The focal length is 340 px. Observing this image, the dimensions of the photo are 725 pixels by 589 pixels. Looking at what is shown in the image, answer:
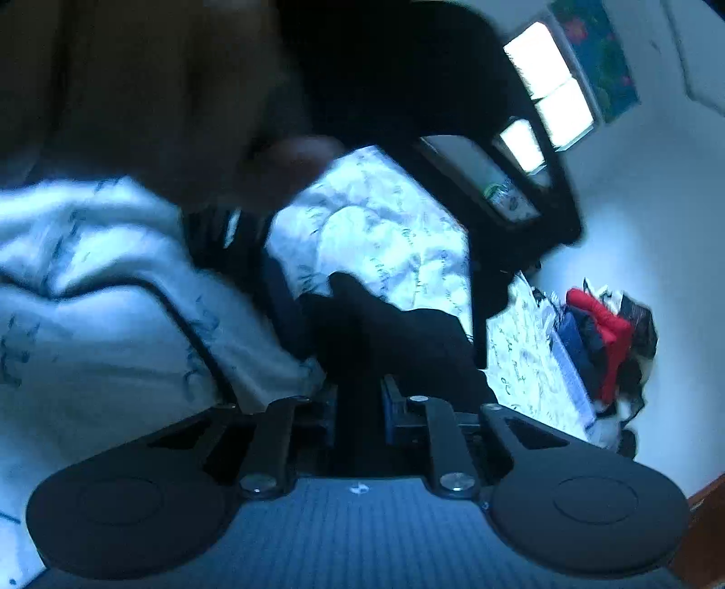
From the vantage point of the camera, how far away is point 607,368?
1.718 m

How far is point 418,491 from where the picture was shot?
0.179 feet

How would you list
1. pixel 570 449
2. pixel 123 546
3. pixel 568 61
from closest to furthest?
pixel 123 546, pixel 570 449, pixel 568 61

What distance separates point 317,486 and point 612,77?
10.632 ft

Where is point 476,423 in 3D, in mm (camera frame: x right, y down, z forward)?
(31, 32, 86)

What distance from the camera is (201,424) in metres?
0.078

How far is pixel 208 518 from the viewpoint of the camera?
0.044 meters

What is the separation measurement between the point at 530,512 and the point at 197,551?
0.179 feet

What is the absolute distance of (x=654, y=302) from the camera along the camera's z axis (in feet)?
6.082

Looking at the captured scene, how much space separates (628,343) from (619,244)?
0.932 metres

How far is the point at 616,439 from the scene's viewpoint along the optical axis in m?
1.640

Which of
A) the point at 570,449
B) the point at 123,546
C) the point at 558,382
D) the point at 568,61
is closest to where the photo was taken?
the point at 123,546

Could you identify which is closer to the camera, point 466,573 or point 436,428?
point 466,573

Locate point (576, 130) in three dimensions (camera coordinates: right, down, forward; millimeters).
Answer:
(1738, -1453, 2103)

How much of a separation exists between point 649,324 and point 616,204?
1175 mm

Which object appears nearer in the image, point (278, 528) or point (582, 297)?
point (278, 528)

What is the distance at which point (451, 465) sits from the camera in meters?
0.062

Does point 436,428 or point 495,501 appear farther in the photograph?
point 436,428

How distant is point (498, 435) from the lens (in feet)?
0.237

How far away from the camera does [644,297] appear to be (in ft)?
6.310

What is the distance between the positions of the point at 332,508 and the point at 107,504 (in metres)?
0.042

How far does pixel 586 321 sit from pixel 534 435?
2.180 m

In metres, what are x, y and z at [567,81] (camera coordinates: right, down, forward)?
(1.531, -1.705, 1.784)
